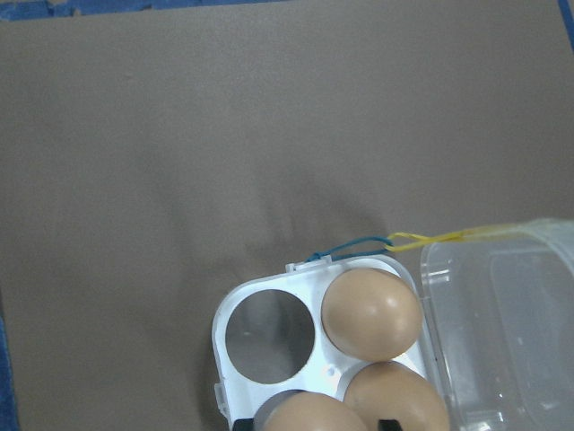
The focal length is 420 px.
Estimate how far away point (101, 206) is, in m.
0.210
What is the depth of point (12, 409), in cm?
18.9
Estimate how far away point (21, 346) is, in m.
0.193
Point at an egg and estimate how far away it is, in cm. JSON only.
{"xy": [371, 313], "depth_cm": 18.1}
